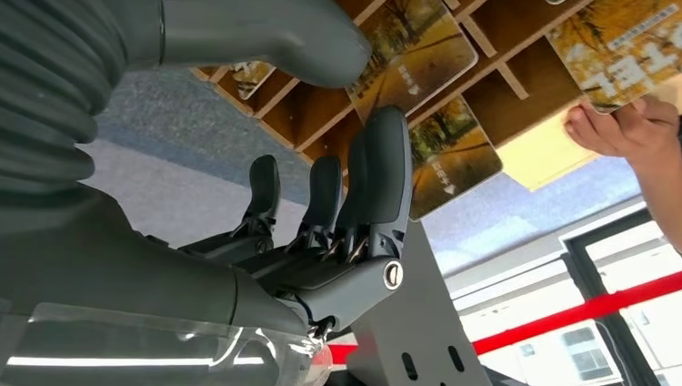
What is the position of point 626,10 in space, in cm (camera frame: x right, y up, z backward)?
(9.4, 6.0, -12.7)

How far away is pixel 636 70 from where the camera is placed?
0.128 meters

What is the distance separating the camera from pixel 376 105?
0.474 ft

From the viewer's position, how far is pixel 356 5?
5.20 inches

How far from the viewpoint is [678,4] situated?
120 millimetres

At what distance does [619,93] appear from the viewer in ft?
0.433

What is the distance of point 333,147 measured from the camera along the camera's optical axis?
7.20 inches

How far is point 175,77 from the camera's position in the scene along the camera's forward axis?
2.849 ft

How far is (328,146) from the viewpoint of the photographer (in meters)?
0.184

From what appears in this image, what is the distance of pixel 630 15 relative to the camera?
127mm
